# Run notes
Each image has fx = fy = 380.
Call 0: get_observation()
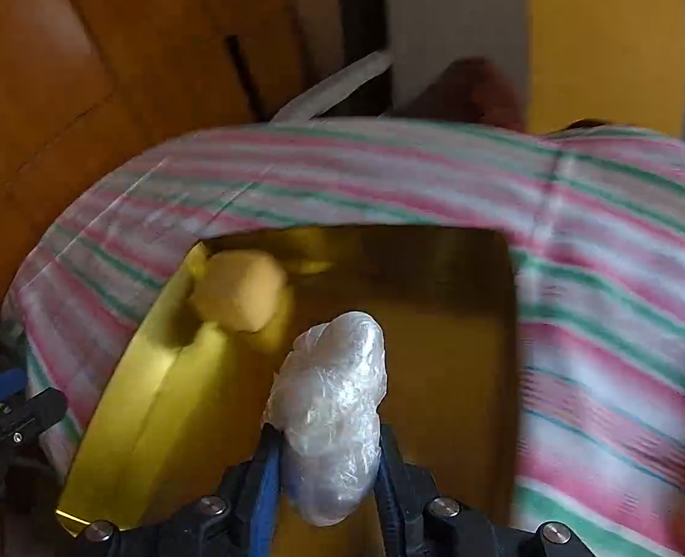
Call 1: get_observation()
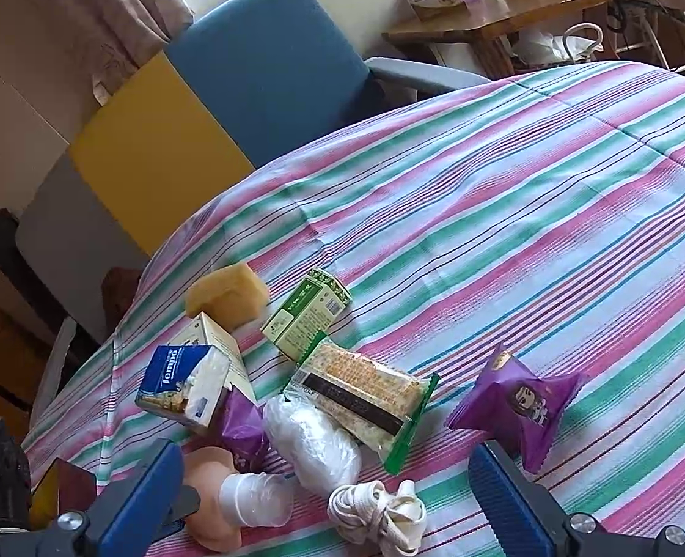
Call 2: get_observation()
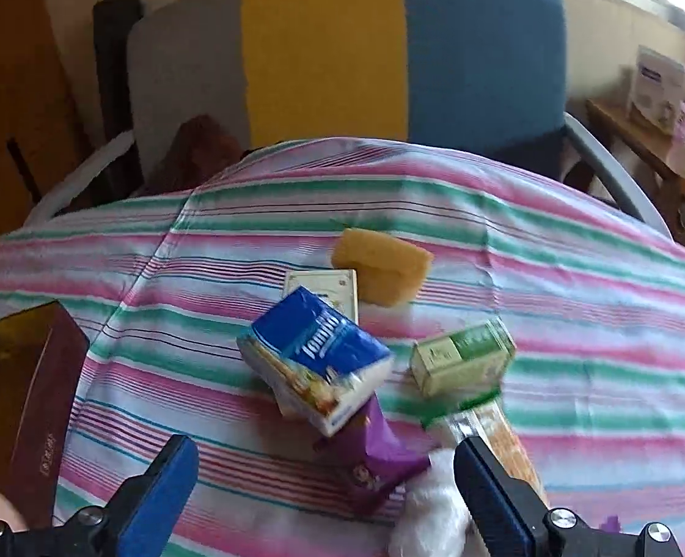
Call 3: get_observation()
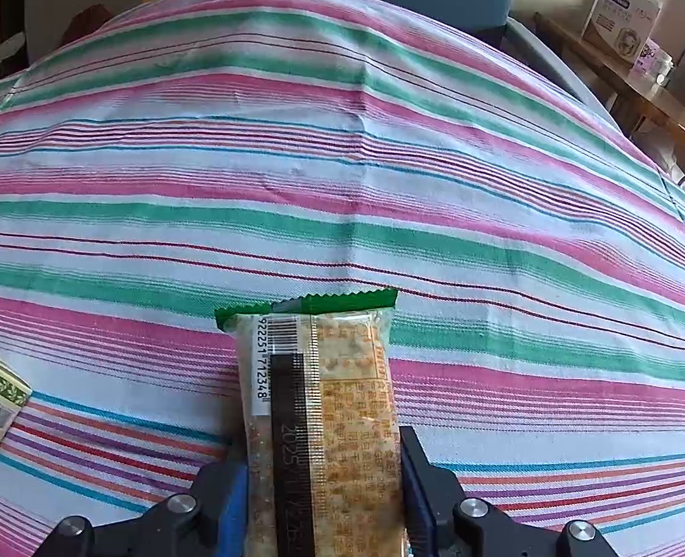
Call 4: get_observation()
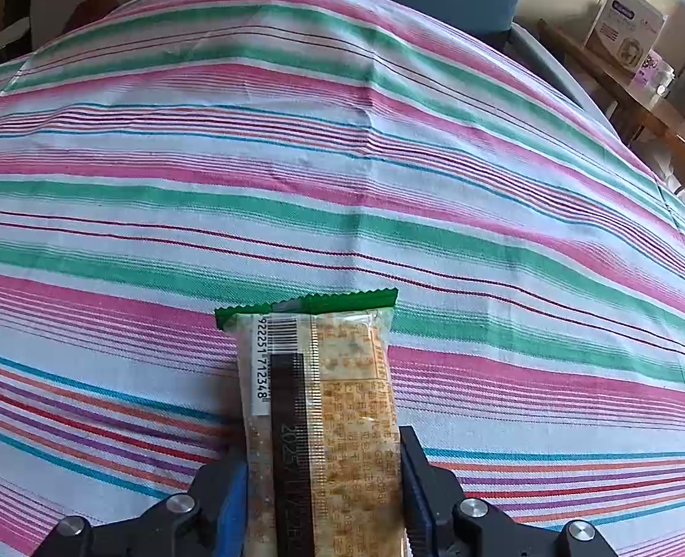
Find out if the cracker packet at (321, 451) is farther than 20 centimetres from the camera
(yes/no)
No
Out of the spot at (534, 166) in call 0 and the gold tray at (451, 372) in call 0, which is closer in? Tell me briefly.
Looks like the gold tray at (451, 372) in call 0.
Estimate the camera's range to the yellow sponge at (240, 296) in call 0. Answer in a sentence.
The depth is 27.6 centimetres.
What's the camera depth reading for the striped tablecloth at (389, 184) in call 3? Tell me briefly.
About 17.1 centimetres.
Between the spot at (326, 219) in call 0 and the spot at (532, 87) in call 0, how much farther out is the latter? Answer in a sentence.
The gap is 32.0 centimetres.
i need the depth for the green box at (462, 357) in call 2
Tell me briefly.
Estimated at 21.3 centimetres.
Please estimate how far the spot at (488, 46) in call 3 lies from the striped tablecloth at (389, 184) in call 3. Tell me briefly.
About 19.4 centimetres, straight-line.
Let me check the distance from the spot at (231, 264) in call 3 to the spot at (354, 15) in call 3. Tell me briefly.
20.1 centimetres
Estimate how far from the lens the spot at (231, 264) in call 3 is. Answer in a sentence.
I'd estimate 13.5 centimetres.
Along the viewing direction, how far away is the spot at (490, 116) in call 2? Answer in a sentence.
That's 69.5 centimetres.
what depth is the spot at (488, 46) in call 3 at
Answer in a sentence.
That's 24.9 centimetres.
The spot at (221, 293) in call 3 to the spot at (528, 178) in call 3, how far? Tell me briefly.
17.7 centimetres or so.
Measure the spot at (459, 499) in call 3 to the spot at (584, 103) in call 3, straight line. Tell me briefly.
Looks like 45.9 centimetres.
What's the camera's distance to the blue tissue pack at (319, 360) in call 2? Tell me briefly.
Somewhere near 17.2 centimetres.
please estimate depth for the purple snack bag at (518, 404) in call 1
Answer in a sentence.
The depth is 13.7 centimetres.
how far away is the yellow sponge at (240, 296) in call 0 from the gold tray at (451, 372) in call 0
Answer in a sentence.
I get 16.1 centimetres.
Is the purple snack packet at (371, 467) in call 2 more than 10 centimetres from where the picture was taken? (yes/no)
Yes
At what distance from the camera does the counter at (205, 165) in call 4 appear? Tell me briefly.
16.1 centimetres from the camera.
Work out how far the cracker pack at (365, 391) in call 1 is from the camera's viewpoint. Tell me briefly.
19.3 centimetres from the camera.
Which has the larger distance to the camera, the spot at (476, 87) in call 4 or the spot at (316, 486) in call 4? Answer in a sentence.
That's the spot at (476, 87) in call 4.
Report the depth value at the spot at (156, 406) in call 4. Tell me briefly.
Maybe 10.0 centimetres.
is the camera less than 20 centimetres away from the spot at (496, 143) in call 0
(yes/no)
No
